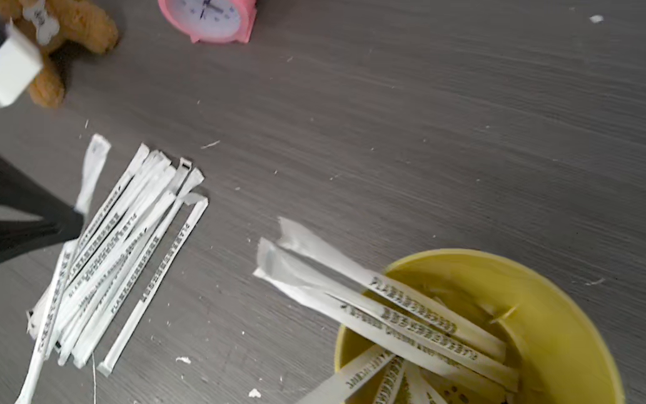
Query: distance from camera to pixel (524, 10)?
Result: I'd estimate 44.5 cm.
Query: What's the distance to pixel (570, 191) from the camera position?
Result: Roughly 39.6 cm.
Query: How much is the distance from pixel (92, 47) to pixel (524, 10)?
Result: It comes to 48.2 cm.
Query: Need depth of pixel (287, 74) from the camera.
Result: Pixel (287, 74) sits about 46.4 cm away.
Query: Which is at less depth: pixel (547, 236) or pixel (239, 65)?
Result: Pixel (547, 236) is closer.
